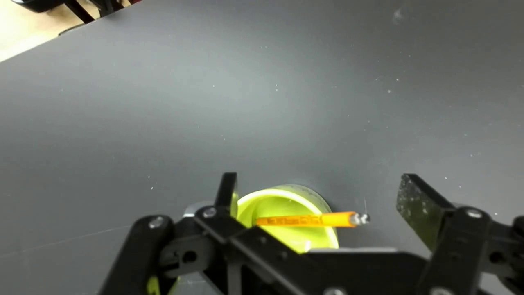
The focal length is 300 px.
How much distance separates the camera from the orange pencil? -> 16.5 cm.
